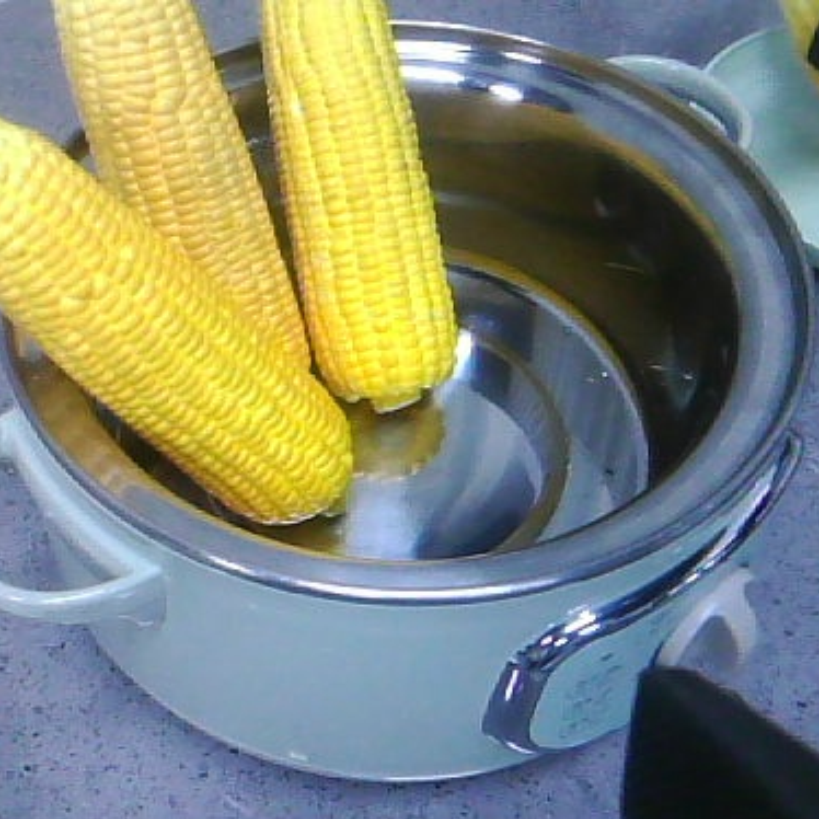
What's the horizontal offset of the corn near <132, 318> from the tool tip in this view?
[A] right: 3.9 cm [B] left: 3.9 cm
[B]

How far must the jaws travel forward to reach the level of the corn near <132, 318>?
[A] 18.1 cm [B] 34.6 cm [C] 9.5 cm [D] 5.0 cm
[A]

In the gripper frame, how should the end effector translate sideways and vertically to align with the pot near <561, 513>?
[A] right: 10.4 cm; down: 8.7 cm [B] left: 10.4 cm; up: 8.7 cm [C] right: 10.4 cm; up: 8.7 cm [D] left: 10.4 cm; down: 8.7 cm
[A]

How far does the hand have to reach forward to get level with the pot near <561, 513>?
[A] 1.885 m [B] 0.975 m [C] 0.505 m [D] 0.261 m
[D]

